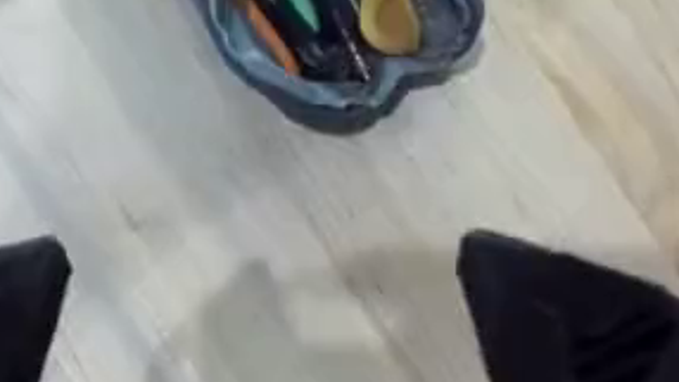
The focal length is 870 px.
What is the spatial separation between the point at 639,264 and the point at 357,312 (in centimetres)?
13.6

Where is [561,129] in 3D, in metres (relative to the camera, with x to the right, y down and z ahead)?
(0.105, -0.030, 0.429)

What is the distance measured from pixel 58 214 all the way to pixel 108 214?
0.086 ft

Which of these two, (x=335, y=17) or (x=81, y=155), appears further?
(x=81, y=155)

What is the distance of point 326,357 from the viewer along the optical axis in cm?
43.1

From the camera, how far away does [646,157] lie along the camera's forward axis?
0.429 m

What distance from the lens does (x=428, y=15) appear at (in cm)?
40.9

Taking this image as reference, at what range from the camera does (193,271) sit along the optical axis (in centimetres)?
43.3

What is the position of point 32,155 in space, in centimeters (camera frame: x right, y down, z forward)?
(-15.9, -1.8, 43.5)

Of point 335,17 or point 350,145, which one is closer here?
point 335,17

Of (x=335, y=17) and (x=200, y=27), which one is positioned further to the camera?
(x=200, y=27)

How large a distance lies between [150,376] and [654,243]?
25.4 cm

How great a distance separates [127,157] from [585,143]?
0.225m

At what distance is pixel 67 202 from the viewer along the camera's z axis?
0.435 metres

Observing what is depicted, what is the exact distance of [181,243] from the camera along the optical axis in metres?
0.434

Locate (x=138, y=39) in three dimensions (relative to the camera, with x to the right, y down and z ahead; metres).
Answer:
(-0.102, -0.077, 0.435)

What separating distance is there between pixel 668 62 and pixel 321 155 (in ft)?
0.556

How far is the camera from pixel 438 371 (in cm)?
43.0

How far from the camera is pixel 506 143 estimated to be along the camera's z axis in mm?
430

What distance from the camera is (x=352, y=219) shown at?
0.432m

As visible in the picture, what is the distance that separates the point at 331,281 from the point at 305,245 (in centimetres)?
2.2
